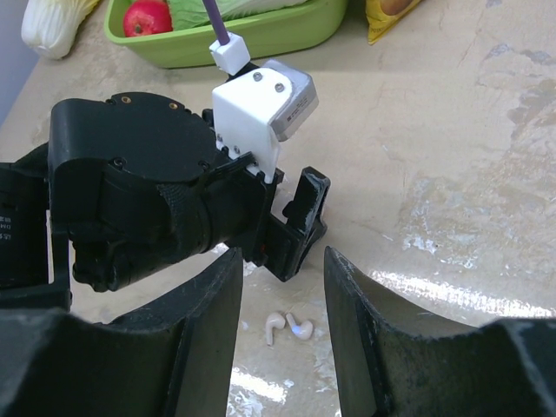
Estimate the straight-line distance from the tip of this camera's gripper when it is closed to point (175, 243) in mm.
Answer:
78

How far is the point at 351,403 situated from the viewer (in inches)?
3.40

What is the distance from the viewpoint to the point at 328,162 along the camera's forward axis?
378 mm

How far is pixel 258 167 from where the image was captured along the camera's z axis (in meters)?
0.237

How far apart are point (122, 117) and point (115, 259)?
0.077m

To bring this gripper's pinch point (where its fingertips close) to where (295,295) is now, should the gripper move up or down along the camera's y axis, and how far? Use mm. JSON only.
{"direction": "down", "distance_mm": 64}

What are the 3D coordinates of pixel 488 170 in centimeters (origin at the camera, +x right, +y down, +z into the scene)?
(19.4, -4.1, 32.2)

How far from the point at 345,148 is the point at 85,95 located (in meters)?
0.460

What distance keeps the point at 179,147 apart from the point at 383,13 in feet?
1.081

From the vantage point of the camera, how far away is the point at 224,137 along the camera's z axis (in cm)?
23.6

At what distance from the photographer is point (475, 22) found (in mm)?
380

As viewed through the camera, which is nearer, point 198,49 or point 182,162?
point 182,162

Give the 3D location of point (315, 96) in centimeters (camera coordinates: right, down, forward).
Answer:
(2.0, -7.6, 22.1)

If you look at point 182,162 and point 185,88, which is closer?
point 182,162

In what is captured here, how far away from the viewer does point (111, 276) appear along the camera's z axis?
0.631 ft

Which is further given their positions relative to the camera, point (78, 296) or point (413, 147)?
point (78, 296)

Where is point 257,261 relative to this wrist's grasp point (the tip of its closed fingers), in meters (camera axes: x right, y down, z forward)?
(-0.021, 0.021, 0.130)

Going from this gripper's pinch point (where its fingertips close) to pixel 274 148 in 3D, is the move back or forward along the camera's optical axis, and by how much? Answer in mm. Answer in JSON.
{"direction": "forward", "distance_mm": 68}

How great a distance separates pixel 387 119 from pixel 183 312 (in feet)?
1.144

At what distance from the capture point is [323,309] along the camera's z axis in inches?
12.87

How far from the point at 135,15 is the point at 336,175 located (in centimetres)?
34.7

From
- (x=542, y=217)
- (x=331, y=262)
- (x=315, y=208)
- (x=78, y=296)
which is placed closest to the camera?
(x=331, y=262)

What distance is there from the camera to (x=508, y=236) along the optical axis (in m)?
0.297

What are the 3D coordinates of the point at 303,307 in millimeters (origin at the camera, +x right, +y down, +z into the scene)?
(18, 92, 333)

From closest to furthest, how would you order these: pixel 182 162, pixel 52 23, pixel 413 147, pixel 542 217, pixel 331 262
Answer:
pixel 331 262, pixel 182 162, pixel 542 217, pixel 413 147, pixel 52 23

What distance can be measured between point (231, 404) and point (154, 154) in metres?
0.266

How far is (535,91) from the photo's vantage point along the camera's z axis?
1.091 ft
